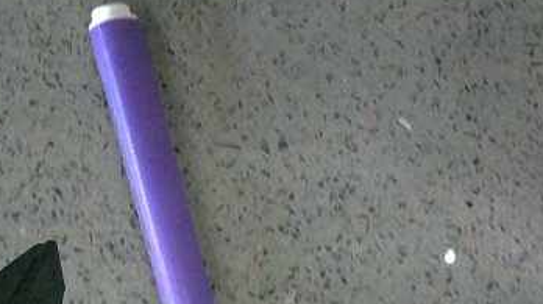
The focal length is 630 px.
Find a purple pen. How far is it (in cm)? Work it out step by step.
Location: (117, 42)
Edges: (142, 227), (189, 214)
Size in the image = sqrt((189 - 142)^2 + (227 - 214)^2) = 49 px
Real size: about 1.4 cm
Depth = focal length * real size / size in the image = 630 * 1.4 / 49 = 18.0 cm
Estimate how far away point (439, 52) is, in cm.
19.8
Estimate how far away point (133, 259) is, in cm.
19.4
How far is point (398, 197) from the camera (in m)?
0.20
